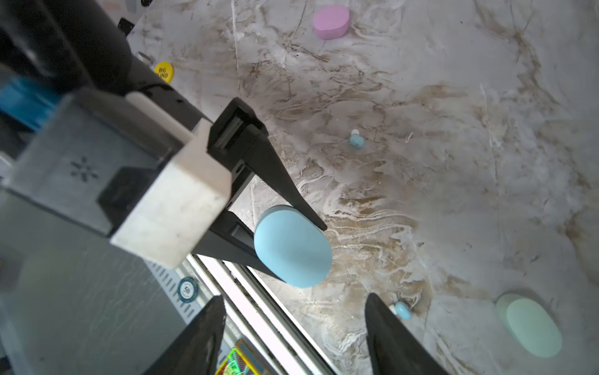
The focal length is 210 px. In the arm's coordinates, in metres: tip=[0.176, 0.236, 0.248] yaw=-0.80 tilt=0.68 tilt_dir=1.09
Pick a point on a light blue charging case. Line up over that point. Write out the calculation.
Light blue charging case: at (292, 245)
Going straight down, the gripper lands at: (314, 279)
Offset right in the picture ≈ -0.012 m
Offset up in the picture ≈ 0.022 m
Picture right, in the arm's axes = (cos(yaw), sin(yaw)) = (cos(-0.80), sin(-0.80)) = (0.697, -0.717)
Picture up, in the arm's axes = (-sin(yaw), cos(yaw)) = (0.717, 0.697)
Move = offset right × picture right + offset up × picture up = -0.012 × (0.697, -0.717) + 0.022 × (0.717, 0.697) = (0.007, 0.024) m
New position = tip + move = (0.176, 0.236) + (0.007, 0.024) = (0.183, 0.260) m
Length of the move = √(0.007² + 0.024²) = 0.025 m
Already lined up (within 0.02 m)? 0.025 ≥ 0.02, so no
